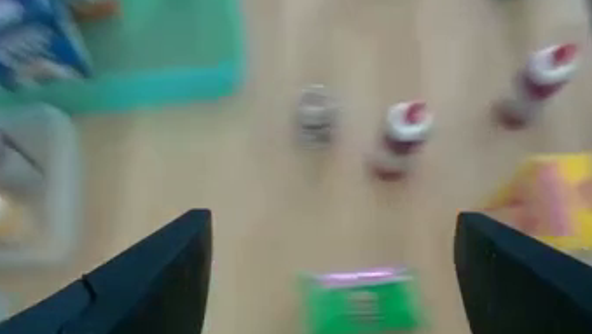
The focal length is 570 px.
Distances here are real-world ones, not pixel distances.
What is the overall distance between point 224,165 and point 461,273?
431mm

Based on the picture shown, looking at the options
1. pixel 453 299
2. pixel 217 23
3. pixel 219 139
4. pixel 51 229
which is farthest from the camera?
pixel 217 23

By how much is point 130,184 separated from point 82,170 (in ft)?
0.155

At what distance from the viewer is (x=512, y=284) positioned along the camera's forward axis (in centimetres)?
8.6

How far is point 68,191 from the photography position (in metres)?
0.475

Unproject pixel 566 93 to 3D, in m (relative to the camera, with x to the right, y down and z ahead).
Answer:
(0.268, -0.073, 0.562)

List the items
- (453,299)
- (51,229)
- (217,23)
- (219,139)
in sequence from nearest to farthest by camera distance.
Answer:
(51,229), (453,299), (219,139), (217,23)

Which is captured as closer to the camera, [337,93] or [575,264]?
[575,264]

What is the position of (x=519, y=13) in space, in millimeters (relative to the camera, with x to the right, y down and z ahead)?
(237, -164, 597)

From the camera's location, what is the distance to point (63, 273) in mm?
482

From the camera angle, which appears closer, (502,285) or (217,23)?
(502,285)

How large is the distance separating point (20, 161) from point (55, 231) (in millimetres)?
81

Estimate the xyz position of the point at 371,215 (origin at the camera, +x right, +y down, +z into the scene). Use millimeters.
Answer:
(66, 43, 510)

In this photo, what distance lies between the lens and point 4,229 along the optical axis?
427 millimetres

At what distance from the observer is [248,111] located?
544 mm

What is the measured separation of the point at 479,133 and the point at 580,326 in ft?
1.625

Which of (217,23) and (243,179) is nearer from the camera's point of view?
(243,179)

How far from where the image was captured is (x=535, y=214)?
0.408 m

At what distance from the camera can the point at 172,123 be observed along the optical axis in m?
0.537

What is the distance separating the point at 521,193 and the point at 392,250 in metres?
0.122

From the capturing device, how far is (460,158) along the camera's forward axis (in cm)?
53.3

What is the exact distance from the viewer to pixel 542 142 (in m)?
0.542

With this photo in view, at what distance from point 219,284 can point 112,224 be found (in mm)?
110
